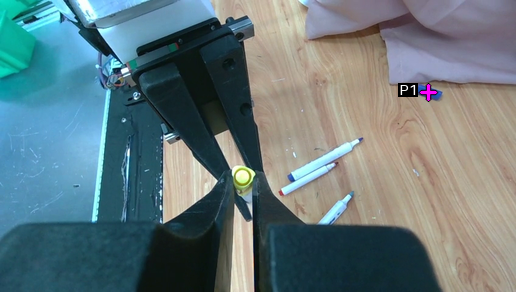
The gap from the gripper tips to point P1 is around 12.4 inches.
